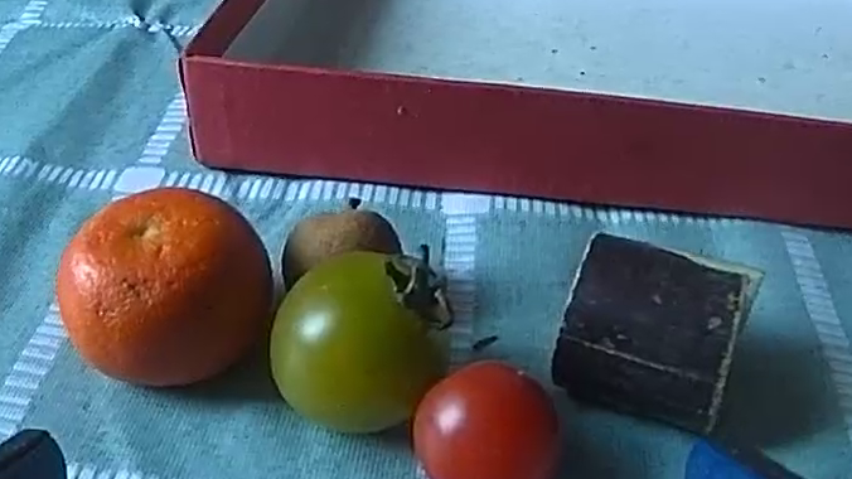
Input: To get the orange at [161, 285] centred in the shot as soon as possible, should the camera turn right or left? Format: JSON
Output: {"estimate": "left"}
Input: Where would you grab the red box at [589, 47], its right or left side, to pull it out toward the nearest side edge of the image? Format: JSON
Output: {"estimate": "right"}
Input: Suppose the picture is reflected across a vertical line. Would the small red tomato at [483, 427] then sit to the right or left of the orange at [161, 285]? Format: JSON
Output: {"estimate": "left"}
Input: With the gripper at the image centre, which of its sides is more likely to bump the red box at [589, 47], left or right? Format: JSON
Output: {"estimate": "right"}
